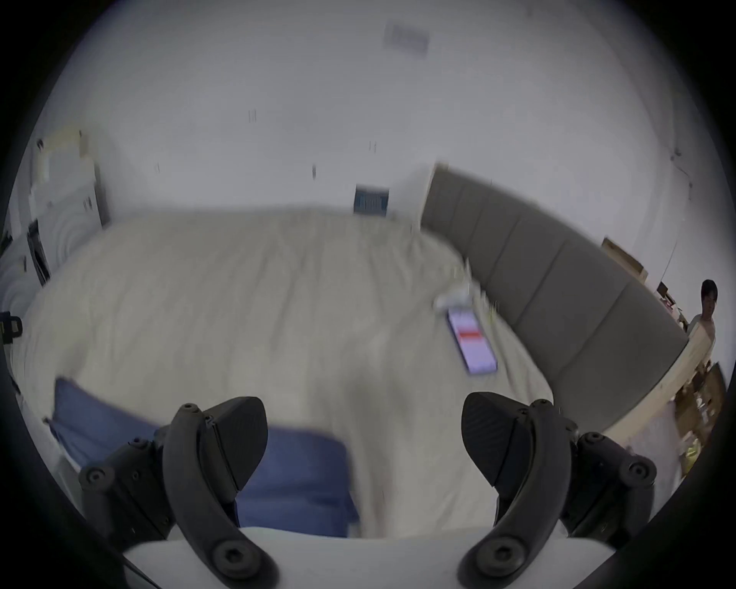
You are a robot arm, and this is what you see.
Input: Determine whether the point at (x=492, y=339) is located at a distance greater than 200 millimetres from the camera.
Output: Yes.
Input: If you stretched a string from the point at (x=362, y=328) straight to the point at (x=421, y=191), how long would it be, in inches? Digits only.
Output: 37.2
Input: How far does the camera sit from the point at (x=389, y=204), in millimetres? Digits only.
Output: 1106
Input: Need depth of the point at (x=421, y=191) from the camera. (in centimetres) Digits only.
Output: 107.9
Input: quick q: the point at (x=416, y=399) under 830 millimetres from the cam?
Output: Yes.
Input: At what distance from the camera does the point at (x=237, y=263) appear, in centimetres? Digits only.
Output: 54.8
